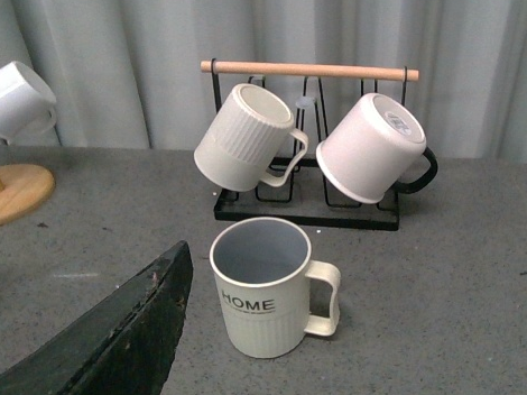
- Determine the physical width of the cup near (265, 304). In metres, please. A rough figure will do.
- 0.10 metres
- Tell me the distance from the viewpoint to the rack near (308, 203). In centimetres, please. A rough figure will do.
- 58 centimetres
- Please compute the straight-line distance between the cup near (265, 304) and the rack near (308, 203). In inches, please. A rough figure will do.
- 9 inches
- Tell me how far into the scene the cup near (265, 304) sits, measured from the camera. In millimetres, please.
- 347 millimetres
